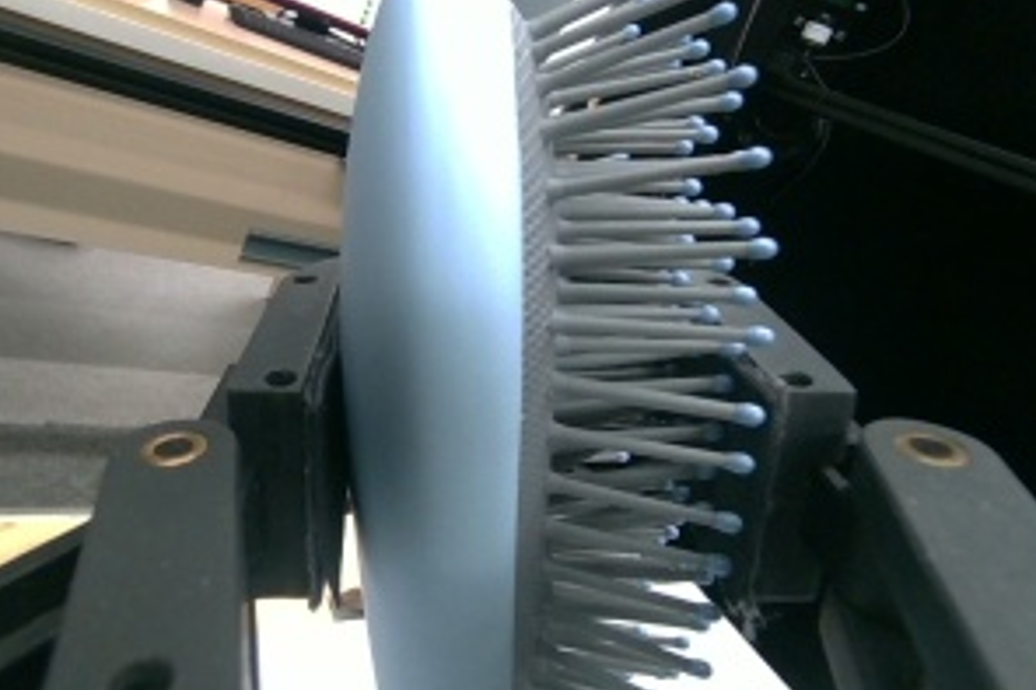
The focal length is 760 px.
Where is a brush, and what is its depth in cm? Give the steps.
Location: (537, 341)
Endpoints: (340, 323), (760, 328)
Size in the image = sqrt((760 - 340)^2 + (328 - 323)^2) = 420 px
True size ≈ 4.8 cm
Depth = focal length * true size / size in the image = 760 * 4.8 / 420 = 8.7 cm
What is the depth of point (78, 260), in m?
1.943
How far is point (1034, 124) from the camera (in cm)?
102.7
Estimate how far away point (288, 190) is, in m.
1.414
